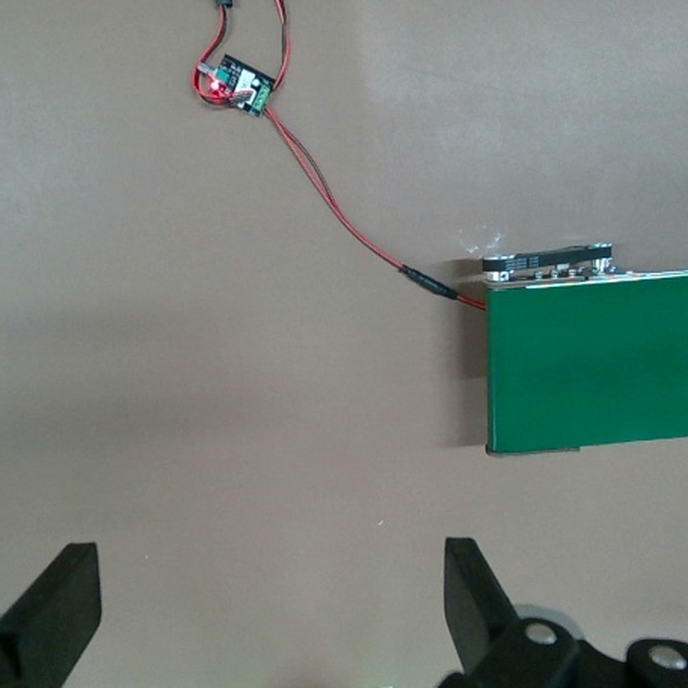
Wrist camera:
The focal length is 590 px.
To center on the small circuit board at pixel (x=242, y=80), the arm must translate left.
In this camera frame, the fingers aim at the small circuit board at pixel (x=242, y=80) once they move up.
